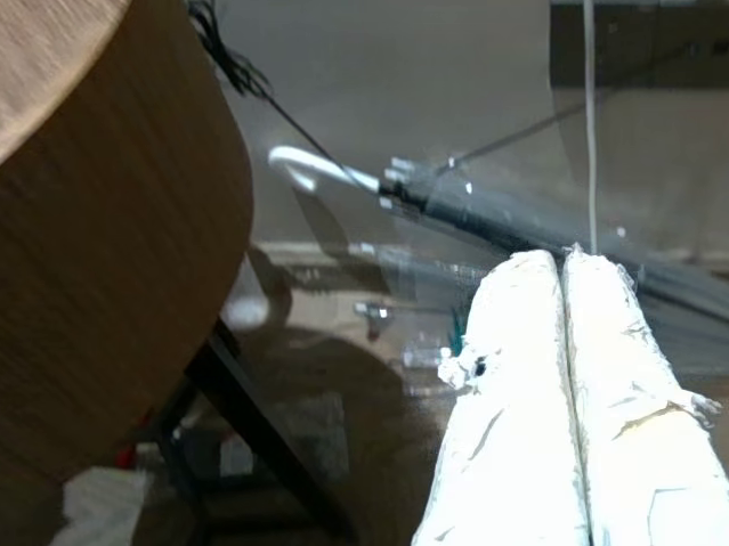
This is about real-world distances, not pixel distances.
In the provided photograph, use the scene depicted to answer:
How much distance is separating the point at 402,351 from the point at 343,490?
0.176 meters

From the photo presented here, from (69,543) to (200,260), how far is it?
0.572 m

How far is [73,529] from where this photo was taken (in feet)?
2.727

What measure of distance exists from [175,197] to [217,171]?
0.046 meters

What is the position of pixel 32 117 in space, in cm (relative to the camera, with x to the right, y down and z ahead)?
(-11.7, -5.5, 29.1)

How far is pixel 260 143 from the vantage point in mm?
787

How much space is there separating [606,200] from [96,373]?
0.572 m

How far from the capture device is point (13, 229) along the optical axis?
0.292 m

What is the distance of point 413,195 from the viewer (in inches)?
29.65

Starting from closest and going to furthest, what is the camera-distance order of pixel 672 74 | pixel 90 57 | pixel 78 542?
pixel 90 57, pixel 672 74, pixel 78 542

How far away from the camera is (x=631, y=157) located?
27.81 inches

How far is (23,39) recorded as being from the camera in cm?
33.7

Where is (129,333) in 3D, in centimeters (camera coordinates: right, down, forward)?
(-10.5, 2.8, 35.6)

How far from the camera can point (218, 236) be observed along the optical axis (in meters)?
0.406

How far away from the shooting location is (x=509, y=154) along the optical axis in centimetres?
73.4

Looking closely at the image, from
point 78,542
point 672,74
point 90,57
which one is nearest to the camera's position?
point 90,57

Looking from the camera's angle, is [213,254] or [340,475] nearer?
[213,254]

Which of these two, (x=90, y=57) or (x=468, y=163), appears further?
(x=468, y=163)

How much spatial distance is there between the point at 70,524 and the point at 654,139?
28.77 inches

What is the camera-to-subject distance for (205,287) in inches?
15.63

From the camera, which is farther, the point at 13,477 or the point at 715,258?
the point at 715,258

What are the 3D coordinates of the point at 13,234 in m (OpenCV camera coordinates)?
(-0.125, -0.013, 0.292)

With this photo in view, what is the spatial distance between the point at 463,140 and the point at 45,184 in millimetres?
497
